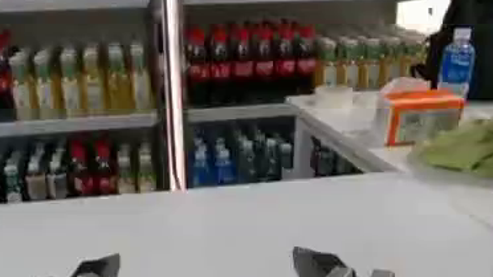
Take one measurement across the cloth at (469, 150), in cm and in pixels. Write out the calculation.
True span: about 8.7 cm
Opposite edges: (462, 124), (476, 174)
Span in the image = sqrt((476 - 462)^2 + (174 - 124)^2) = 52 px
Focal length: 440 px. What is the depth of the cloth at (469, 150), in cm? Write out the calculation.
Depth = focal length * true span / span in the image = 440 * 8.7 / 52 = 73.6 cm
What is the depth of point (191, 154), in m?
1.492
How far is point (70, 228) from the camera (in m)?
0.587
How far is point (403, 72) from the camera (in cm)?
149.6
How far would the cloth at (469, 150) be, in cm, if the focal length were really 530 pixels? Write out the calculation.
Depth = focal length * true span / span in the image = 530 * 8.7 / 52 = 88.7 cm
